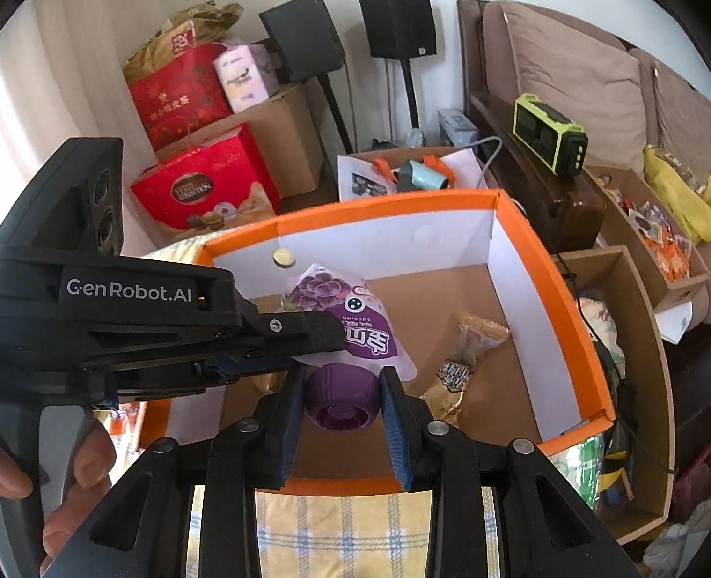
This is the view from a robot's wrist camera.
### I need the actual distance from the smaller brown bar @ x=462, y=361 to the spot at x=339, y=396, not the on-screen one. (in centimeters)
The distance of the smaller brown bar @ x=462, y=361 from the spot at x=339, y=396 is about 9.8 centimeters.

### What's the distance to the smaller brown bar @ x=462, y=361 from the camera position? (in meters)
The range from the camera to the smaller brown bar @ x=462, y=361 is 0.168 meters.

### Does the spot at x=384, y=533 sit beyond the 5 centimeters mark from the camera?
yep

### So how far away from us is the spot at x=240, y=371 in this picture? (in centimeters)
In camera coordinates, the spot at x=240, y=371 has a depth of 11.8 centimeters.

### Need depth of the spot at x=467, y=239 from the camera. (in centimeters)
The spot at x=467, y=239 is at a depth of 22.1 centimeters.

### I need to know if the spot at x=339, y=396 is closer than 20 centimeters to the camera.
yep

